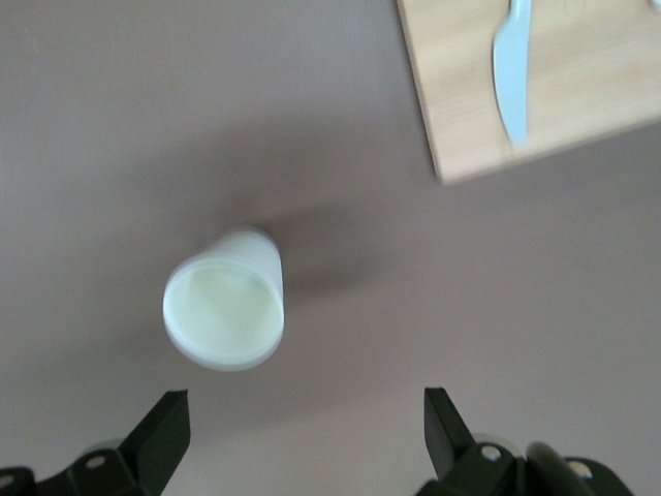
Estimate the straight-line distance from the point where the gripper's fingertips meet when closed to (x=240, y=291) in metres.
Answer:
0.172

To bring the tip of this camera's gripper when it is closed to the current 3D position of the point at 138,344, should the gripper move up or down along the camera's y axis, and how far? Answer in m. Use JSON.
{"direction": "down", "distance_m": 0.024}

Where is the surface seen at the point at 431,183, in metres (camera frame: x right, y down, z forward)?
(0.075, -0.050, 0.303)

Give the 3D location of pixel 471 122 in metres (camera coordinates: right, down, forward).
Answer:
(0.095, -0.087, 0.274)

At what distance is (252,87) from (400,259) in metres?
0.171

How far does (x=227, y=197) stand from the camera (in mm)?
304

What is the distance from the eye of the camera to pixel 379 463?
40.6cm

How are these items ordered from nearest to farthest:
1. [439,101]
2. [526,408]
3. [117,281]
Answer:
[439,101], [117,281], [526,408]

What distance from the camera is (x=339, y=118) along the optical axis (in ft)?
0.934

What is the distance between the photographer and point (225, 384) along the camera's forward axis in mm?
367

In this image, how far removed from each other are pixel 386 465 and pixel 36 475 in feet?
1.161

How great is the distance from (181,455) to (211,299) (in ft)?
0.553

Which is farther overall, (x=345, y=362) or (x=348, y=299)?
(x=345, y=362)

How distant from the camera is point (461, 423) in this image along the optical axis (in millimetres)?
121

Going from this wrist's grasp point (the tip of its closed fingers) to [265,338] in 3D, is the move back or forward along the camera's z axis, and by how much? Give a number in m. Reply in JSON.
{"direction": "forward", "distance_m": 0.106}

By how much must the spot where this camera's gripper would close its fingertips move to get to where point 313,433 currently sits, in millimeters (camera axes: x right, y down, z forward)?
(-8, 120, 226)

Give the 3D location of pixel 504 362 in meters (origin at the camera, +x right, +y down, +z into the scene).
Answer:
(0.157, 0.103, 0.364)

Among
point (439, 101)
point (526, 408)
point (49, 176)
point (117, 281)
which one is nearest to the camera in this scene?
point (439, 101)

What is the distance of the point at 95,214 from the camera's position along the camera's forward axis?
30.6 centimetres

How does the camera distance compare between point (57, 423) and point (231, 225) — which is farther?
point (57, 423)

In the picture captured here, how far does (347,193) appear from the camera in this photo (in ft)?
0.999

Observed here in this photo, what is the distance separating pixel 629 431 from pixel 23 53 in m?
0.609

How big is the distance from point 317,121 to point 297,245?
96 millimetres

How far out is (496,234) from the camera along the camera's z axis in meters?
0.319

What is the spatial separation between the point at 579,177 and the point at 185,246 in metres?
0.311

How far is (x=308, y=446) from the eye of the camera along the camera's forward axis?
1.299 ft
